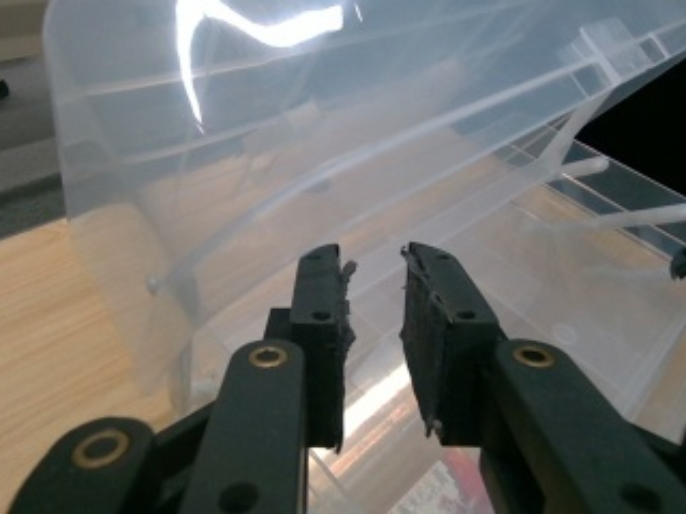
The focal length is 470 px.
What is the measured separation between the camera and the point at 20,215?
4.193 ft

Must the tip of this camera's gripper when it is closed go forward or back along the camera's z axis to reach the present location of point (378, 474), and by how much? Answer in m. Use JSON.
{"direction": "forward", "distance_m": 0.192}

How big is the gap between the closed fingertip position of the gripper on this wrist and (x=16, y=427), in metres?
0.311

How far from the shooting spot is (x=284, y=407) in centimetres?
6.1

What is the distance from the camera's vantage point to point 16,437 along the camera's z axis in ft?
0.974

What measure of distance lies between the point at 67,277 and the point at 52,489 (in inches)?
15.83

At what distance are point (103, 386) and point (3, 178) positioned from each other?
50.87 inches

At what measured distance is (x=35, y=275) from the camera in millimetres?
391

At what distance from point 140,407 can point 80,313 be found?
0.104 m

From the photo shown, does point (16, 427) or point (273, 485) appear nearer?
point (273, 485)

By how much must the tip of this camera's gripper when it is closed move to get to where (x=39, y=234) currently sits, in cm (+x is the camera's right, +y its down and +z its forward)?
(-29.1, -2.9, 31.1)

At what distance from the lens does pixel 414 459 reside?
31.5 cm

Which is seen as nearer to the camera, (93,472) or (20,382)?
(93,472)

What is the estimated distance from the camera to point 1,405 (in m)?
0.309

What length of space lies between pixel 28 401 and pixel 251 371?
33.1 centimetres

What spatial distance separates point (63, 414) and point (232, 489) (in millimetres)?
330

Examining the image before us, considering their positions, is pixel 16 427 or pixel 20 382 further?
pixel 20 382

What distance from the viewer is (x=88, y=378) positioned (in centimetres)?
33.4

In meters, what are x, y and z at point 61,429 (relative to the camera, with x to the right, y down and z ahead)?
(-0.190, 0.116, 0.305)

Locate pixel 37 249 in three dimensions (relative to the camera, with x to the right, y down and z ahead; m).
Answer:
(-0.278, -0.007, 0.411)

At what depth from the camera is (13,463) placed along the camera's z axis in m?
0.286

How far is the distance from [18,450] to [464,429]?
1.073 ft

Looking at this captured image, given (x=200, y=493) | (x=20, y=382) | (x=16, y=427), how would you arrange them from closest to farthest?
1. (x=200, y=493)
2. (x=16, y=427)
3. (x=20, y=382)

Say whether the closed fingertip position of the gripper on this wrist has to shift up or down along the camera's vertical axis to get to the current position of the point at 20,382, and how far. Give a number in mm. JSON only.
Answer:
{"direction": "down", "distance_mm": 82}

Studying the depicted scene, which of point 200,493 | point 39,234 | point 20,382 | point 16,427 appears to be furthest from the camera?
point 39,234

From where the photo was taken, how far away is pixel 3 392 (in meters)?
0.316

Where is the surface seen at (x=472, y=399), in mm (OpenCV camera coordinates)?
(22, 24, 79)
